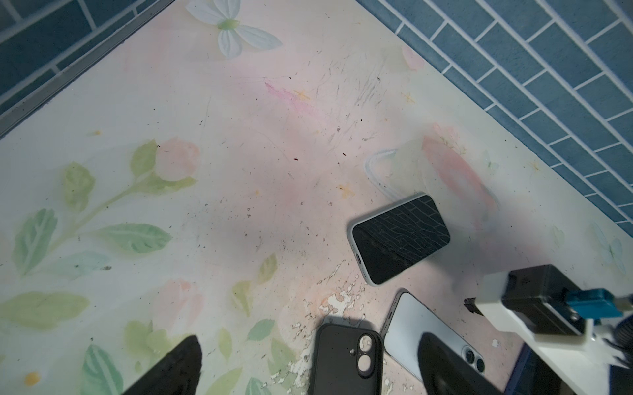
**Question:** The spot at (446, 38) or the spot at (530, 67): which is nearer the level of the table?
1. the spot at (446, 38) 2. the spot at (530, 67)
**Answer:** 1

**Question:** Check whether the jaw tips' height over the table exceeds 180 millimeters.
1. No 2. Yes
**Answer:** 1

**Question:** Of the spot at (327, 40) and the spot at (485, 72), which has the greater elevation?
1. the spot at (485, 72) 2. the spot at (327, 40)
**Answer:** 1

